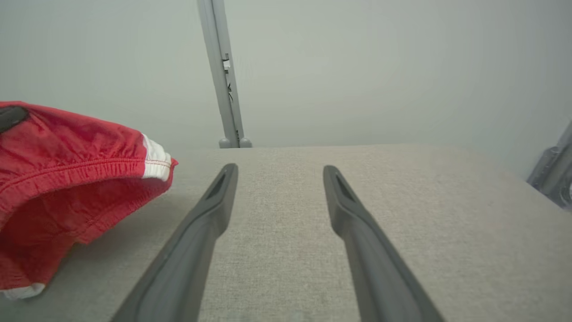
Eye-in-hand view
ok so the spot at pixel x=278, y=252 and the spot at pixel x=237, y=116, which one is further away from the camera in this shot
The spot at pixel x=237, y=116.
How far from the spot at pixel x=237, y=116 is the spot at pixel x=155, y=300?
Roughly 658mm.
Tell me the distance between the camera and the spot at pixel x=155, y=300.
Roughly 52mm.
What's the distance from my viewpoint to the spot at pixel x=443, y=170?
Roughly 322mm.
Which is at less depth: the spot at pixel x=275, y=106 or the spot at pixel x=328, y=241?
The spot at pixel x=328, y=241.
Along the viewing direction, how far away is the spot at pixel x=241, y=297?
Roughly 181mm.
Now find how far the spot at pixel x=328, y=241 is from the spot at pixel x=443, y=170.
Roughly 230mm.
